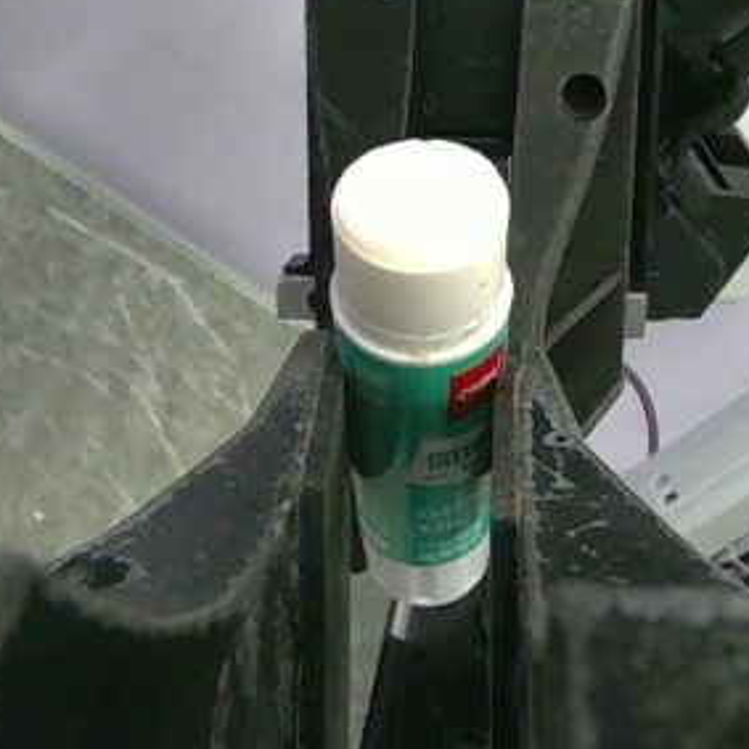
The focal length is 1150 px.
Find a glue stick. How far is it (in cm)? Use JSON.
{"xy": [422, 207], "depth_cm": 11.3}
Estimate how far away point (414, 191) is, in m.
0.114
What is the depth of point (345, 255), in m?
0.114
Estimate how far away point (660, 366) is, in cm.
90.9
